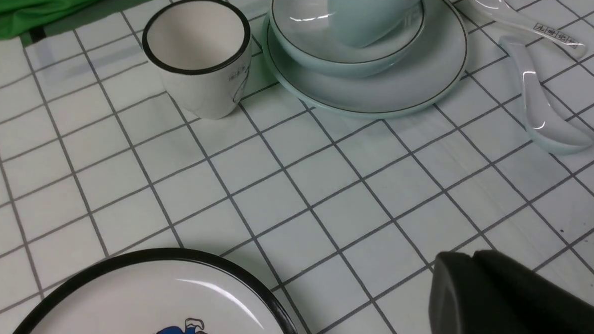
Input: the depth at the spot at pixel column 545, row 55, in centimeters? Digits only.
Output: 42.1
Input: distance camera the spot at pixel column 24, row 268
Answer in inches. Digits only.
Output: 12.3
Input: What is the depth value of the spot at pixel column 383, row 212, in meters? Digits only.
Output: 0.336
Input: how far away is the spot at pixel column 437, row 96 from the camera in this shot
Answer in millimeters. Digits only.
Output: 372
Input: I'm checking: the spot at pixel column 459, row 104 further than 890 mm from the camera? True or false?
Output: False.
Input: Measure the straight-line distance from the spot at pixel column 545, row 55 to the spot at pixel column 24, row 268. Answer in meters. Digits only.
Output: 0.464
